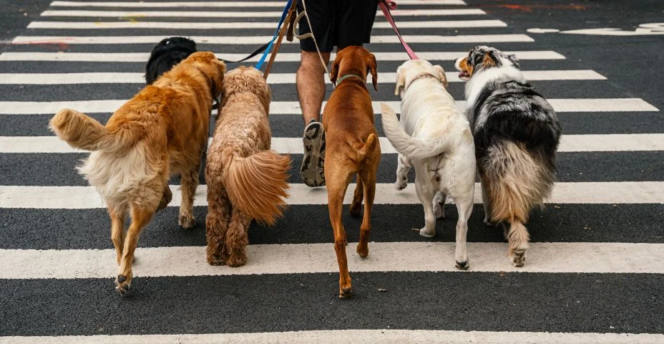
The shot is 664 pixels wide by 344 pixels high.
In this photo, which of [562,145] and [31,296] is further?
[562,145]

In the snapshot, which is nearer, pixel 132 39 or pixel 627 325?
pixel 627 325

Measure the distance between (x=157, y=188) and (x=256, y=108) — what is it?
112 centimetres

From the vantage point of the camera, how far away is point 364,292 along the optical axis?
4227 mm

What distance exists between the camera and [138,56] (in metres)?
9.12

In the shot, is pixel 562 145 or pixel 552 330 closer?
pixel 552 330

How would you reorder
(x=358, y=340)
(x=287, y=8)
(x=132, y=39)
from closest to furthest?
(x=358, y=340) → (x=287, y=8) → (x=132, y=39)

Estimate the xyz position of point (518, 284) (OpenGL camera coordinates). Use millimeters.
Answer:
(1171, -708, -4328)

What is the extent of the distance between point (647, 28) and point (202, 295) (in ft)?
30.2

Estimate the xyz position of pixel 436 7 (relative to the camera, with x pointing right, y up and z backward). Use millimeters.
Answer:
(1874, 2936, -12320)

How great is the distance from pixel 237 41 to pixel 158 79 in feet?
16.9

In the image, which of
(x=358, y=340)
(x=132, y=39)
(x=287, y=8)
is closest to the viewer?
(x=358, y=340)

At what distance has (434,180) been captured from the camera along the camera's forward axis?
4512 millimetres

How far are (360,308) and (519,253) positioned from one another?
120 cm

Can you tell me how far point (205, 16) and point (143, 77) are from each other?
3885 mm

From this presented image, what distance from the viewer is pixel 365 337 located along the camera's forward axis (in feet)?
12.3

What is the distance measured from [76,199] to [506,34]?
7.11 metres

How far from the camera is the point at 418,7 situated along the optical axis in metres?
12.4

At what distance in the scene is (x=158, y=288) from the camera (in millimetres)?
4254

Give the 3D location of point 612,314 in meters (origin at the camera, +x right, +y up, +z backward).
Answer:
(1.63, -0.83, -4.00)

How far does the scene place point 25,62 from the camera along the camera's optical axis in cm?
875

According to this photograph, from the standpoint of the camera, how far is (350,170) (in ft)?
13.8

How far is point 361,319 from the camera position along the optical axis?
3.93m
